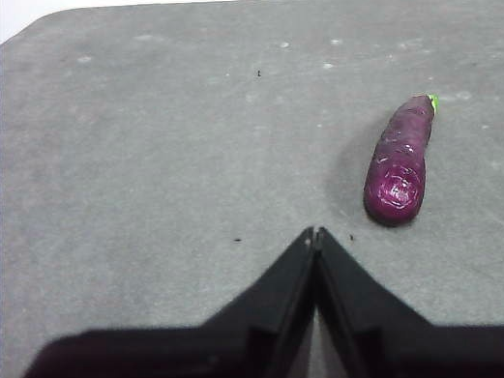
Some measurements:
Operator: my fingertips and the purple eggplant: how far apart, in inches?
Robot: 5.7
